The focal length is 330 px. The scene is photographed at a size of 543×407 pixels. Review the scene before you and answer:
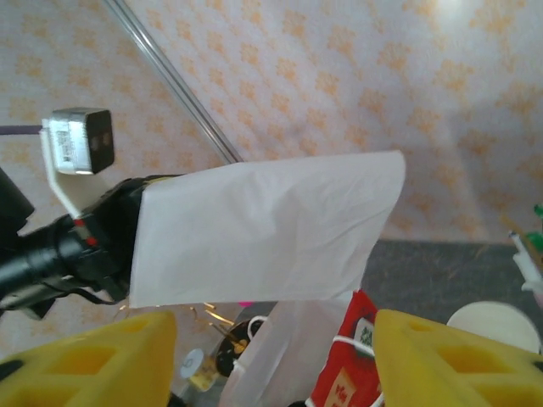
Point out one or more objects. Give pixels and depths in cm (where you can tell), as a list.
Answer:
- held napkin [263,225]
- bag [344,373]: 34.6 cm

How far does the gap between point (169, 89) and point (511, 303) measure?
0.898 meters

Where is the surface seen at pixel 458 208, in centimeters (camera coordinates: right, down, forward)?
(36.4, 1.5, 65.4)

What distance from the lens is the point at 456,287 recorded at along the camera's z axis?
615 mm

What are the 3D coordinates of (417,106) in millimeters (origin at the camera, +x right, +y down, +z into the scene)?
(241, -160, 560)

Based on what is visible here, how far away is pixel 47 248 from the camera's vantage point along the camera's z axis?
0.240m

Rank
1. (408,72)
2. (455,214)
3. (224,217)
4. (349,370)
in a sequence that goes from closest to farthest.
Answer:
(224,217) < (349,370) < (408,72) < (455,214)

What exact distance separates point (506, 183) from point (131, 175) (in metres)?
0.805

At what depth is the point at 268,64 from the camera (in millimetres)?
689

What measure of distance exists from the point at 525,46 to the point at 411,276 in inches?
17.71

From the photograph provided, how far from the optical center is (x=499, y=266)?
0.598m

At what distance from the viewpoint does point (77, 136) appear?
217mm

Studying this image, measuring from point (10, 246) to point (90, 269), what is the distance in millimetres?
73

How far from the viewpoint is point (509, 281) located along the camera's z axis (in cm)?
56.6

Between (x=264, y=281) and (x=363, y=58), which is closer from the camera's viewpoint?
(x=264, y=281)

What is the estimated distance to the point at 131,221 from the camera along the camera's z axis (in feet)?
0.791

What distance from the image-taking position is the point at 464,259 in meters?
0.652

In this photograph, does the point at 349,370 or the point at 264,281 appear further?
the point at 349,370
